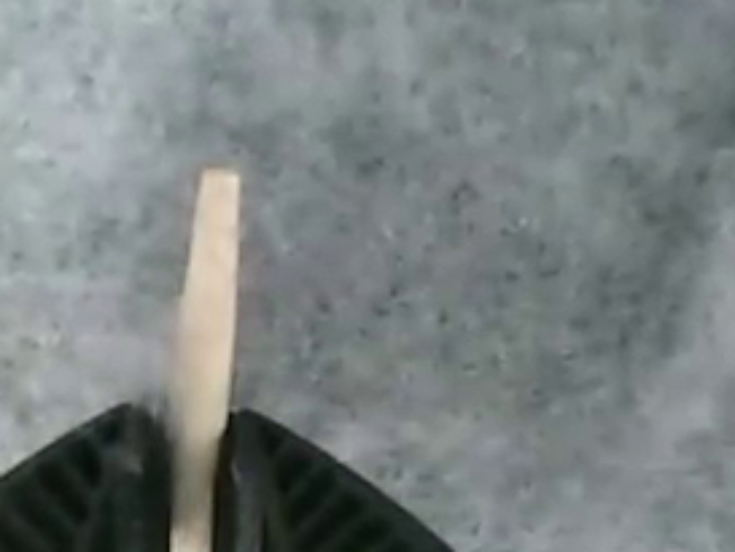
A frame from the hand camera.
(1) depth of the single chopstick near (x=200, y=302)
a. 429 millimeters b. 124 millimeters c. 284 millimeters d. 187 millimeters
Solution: b
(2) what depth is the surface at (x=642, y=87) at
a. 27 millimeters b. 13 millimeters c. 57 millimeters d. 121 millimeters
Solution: d
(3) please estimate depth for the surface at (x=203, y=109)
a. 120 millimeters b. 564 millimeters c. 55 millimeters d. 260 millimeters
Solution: a
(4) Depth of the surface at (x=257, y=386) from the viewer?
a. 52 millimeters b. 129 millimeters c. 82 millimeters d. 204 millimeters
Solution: b
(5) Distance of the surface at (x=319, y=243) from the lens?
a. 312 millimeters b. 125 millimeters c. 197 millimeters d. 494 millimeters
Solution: b
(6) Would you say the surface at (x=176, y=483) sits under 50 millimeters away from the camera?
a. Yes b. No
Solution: b
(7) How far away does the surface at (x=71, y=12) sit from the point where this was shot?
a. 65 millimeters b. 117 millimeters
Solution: b
